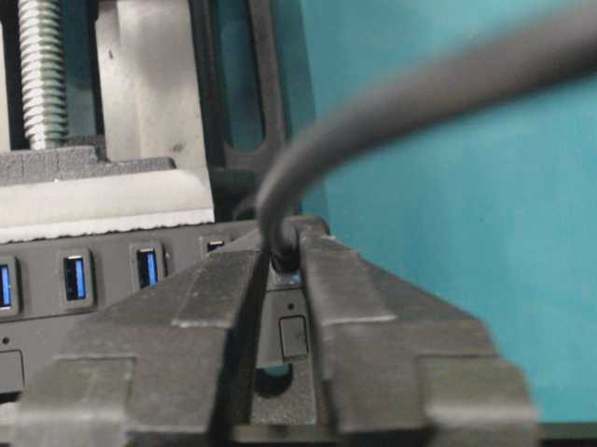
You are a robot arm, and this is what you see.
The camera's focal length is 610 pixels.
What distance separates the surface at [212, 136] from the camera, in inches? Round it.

Somewhere near 9 inches.

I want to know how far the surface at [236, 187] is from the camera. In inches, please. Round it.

Roughly 9 inches.

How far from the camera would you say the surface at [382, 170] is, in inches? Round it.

Depth: 10 inches.

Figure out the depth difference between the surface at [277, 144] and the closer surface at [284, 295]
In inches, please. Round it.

Depth difference is 2 inches.

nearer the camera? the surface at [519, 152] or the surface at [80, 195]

Going with the surface at [80, 195].

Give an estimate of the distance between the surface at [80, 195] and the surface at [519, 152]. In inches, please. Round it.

roughly 7 inches

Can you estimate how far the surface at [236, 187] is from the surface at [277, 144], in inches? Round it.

Straight line: 1 inch.

